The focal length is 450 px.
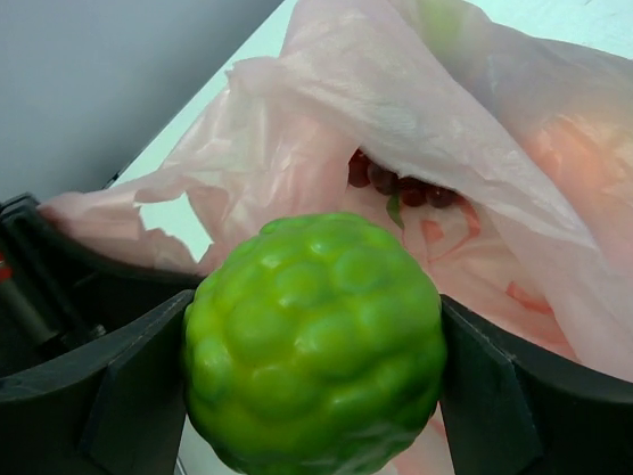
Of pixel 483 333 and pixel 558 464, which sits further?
pixel 483 333

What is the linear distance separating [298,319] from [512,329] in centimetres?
19.8

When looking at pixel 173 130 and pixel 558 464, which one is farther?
pixel 173 130

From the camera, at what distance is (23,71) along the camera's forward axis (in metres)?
0.441

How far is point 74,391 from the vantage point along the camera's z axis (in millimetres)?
72

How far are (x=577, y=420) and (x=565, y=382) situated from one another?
0.040 ft

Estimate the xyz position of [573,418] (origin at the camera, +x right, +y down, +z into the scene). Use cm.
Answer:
(3.6, 2.5, 6.2)

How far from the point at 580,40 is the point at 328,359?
0.326 m

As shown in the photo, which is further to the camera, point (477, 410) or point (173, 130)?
point (173, 130)

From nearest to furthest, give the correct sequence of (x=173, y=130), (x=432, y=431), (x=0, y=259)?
(x=0, y=259) → (x=432, y=431) → (x=173, y=130)

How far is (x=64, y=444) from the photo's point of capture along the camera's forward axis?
6.8 cm

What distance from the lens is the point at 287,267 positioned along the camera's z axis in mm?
110

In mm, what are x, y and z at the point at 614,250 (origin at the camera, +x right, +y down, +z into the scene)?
(169, 7, 253)

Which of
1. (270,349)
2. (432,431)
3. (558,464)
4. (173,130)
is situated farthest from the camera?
(173,130)

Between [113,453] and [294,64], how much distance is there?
0.160m

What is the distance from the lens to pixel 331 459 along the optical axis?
0.326 ft

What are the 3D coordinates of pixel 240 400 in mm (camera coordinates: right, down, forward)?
(-17, 36, 100)

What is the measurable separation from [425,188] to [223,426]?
243 mm

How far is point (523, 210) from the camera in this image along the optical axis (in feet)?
0.574

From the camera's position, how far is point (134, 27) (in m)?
0.472

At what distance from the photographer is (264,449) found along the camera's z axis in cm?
9.8

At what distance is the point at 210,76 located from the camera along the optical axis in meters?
0.554

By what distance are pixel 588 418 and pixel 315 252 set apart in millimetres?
69
